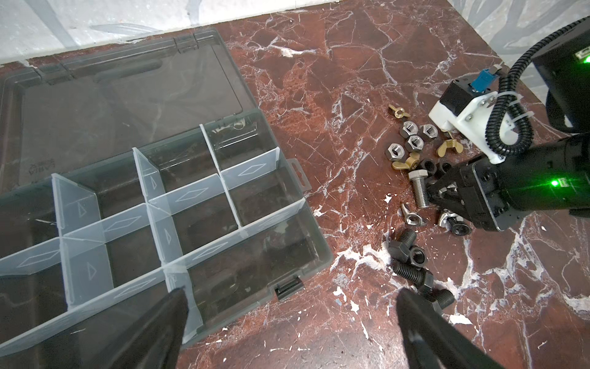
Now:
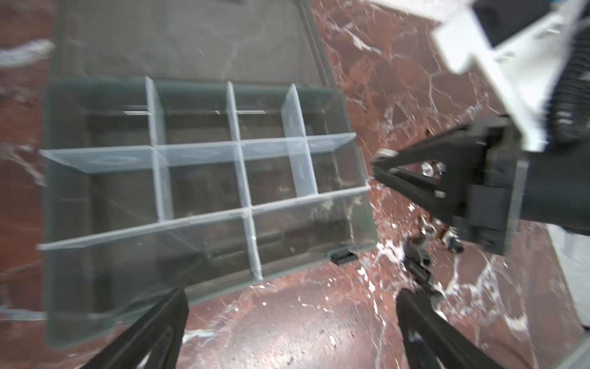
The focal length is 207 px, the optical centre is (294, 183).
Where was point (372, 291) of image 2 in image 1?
[357, 312]
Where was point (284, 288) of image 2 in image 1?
[245, 336]
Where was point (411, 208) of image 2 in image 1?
[388, 199]
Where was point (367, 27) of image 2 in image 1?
[294, 33]
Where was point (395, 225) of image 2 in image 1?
[370, 226]
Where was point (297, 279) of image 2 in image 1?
[259, 321]
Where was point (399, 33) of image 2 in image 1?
[333, 24]
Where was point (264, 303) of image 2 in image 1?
[224, 360]
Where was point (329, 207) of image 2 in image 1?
[284, 230]
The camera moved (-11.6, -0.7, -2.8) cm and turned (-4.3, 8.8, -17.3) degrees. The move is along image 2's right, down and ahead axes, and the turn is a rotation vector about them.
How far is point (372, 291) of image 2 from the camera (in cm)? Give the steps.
In image 1: (357, 312)
Lens distortion: small, but non-square pixels can throw off triangulation
Depth by eye: about 28.7 cm
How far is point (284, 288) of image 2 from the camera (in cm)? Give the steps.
In image 1: (245, 336)
Lens distortion: small, but non-square pixels can throw off triangulation
Depth by eye: about 24.8 cm
